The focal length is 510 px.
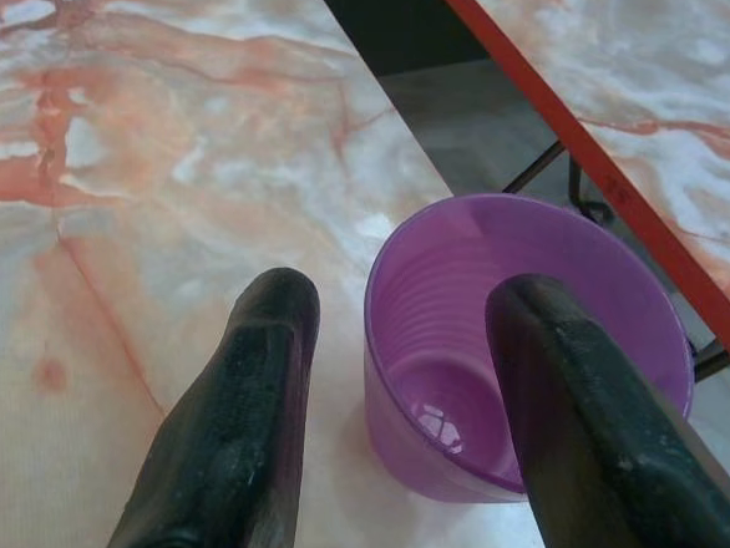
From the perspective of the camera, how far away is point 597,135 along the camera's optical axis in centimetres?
25.9

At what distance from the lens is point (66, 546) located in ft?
0.487

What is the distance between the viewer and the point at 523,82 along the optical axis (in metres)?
0.290

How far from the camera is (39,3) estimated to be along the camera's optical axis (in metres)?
0.288

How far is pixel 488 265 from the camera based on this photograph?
14.1 centimetres

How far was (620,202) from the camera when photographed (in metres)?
0.249

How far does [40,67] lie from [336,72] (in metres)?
0.155

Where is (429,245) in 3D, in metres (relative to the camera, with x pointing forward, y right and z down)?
(0.132, 0.017, -0.008)

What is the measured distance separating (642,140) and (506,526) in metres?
0.208

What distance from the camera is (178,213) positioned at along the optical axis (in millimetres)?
217

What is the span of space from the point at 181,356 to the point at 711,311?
0.734 ft

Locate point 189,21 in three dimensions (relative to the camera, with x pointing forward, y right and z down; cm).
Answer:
(29.4, -10.4, -15.0)

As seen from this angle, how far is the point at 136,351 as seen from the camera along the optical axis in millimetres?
182

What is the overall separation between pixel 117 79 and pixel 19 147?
62 millimetres

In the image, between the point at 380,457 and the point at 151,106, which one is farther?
the point at 151,106

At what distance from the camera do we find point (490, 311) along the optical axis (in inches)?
3.92

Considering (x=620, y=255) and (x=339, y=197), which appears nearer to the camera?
(x=620, y=255)

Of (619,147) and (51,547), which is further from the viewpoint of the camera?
(619,147)

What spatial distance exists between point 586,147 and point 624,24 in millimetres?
128

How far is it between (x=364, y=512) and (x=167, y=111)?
0.208 metres

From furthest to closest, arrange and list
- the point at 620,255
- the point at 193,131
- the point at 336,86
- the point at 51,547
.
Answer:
the point at 336,86
the point at 193,131
the point at 51,547
the point at 620,255

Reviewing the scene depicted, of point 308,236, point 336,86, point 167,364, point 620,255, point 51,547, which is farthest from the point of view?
point 336,86

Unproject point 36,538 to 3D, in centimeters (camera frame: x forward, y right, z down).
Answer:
(14.9, -9.8, 7.9)
